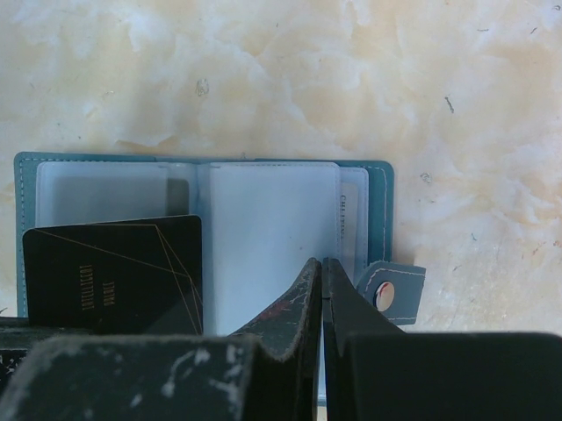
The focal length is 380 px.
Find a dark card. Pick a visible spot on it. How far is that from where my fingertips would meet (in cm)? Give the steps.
Where the fingertips would meet: pixel (324, 265), depth ~ 14.9 cm
Dark card: pixel (113, 272), depth ~ 12.4 cm
Ahead = object depth - fingertip depth = 12.4 - 14.9 = -2.5 cm
Right of the fingertips ~ -6.9 cm
Down from the fingertips ~ -0.1 cm
Straight-line distance = sqrt(ahead**2 + right**2 + down**2) = sqrt((-2.5)**2 + (-6.9)**2 + (-0.1)**2) = 7.3 cm
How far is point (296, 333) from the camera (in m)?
0.08
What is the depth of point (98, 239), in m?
0.12
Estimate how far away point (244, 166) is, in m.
0.15
